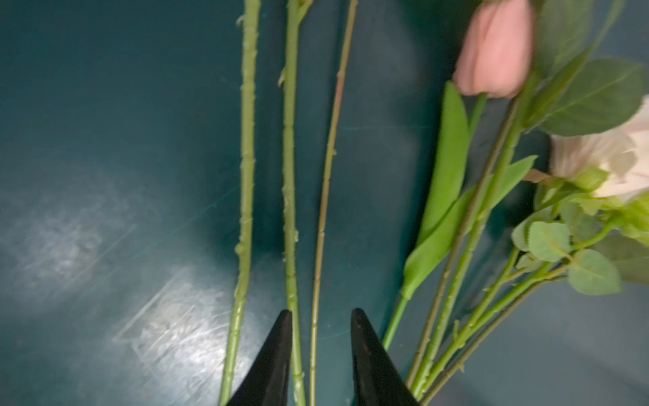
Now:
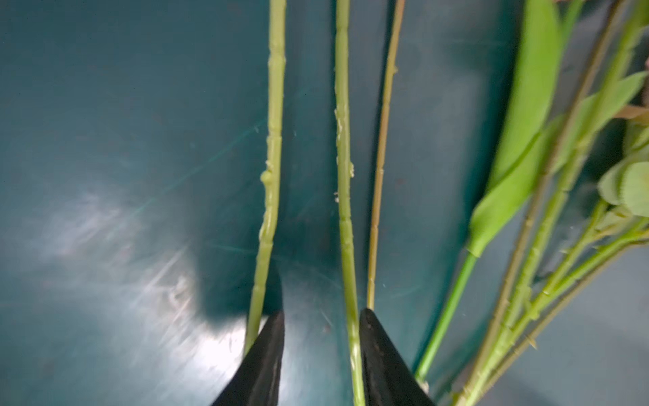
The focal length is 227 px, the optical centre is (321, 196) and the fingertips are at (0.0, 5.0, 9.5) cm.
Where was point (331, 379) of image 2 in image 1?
out of view
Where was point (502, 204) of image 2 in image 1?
[426, 258]
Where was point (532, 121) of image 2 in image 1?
[449, 191]
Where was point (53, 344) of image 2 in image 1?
[23, 394]
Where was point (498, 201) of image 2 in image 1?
[423, 255]
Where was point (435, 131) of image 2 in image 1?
[371, 197]
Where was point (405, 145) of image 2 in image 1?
[344, 211]
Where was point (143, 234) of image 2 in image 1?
[111, 296]
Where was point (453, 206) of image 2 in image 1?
[388, 257]
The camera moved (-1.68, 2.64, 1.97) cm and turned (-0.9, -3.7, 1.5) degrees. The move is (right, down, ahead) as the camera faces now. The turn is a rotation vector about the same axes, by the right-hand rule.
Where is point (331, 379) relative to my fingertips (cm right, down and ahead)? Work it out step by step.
Same point in image 1: out of view, so can't triangulate
Depth by eye ≈ 11.2 cm
Right of the camera ≈ 0.5 cm
Down from the camera ≈ 8.4 cm
From the fingertips = (right, down, depth) - fingertips = (0.5, 8.4, 11.2) - (0.0, 5.0, 9.5) = (0.5, 3.4, 1.7) cm
Between the fingers? no
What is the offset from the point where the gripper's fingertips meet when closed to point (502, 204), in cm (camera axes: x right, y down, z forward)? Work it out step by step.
Same point in image 1: (426, 258)
Lens distortion: small
Without the rotation = (426, 258) rotated by (0.9, 3.7, -1.5) degrees = (445, 253)
Disparity in x = 445 - 502 = -57 px
Pixels from centre = 445 - 321 = 124 px
Depth = (focal length × move right - pixels from centre × move ahead) / disparity = (227 × (-1.68) - 124 × 1.97) / (-57) = (-381.36 - 244.28) / (-57) = -625.64 / (-57) = 11.0 cm
Right of the camera = (x - centre x) × depth / focal length = (502 - 321) × 11.0 / 227 = 8.8 cm
Down from the camera = (y - centre y) × depth / focal length = (204 - 196) × 11.0 / 227 = 0.4 cm
From the fingertips = (right, down, depth) - fingertips = (8.8, 0.4, 11.0) - (0.0, 5.0, 9.5) = (8.8, -4.6, 1.5) cm
Between the fingers? no
